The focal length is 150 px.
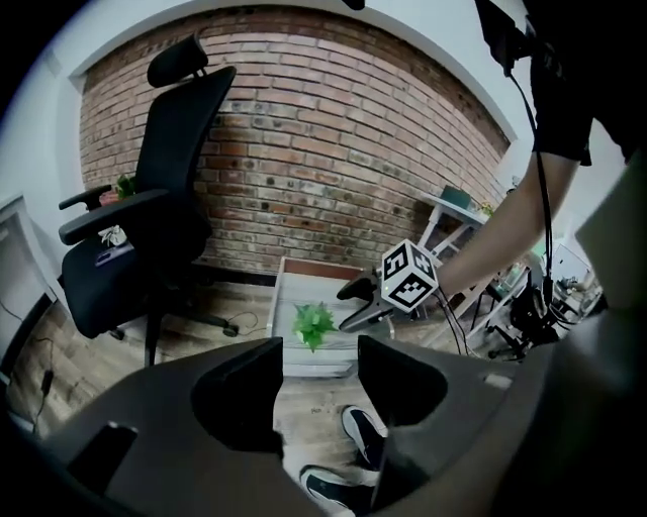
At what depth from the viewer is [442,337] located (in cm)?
88.0

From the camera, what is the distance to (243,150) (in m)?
0.516

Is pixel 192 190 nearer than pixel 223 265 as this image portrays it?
Yes

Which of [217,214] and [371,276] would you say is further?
[217,214]

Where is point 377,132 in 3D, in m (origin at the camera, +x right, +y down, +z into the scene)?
(0.237, -0.554, 0.536)

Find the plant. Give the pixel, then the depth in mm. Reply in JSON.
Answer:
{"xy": [314, 323], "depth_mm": 322}

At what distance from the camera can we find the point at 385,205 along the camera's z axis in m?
0.736

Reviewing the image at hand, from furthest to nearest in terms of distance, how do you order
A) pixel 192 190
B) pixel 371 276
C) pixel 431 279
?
pixel 192 190 > pixel 371 276 > pixel 431 279

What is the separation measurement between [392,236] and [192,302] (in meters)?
1.065

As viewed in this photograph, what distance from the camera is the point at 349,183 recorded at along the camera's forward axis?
2.151 feet

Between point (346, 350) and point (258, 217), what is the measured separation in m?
0.661

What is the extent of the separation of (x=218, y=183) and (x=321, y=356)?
0.793 metres

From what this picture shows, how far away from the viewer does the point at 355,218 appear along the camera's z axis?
0.758 m

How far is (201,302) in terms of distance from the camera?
0.695 meters

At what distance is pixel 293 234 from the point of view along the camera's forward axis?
76.6 cm

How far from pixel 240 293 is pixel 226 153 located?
718mm

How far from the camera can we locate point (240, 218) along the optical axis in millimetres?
676

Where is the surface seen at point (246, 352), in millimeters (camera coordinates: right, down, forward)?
(-36, 44, 61)
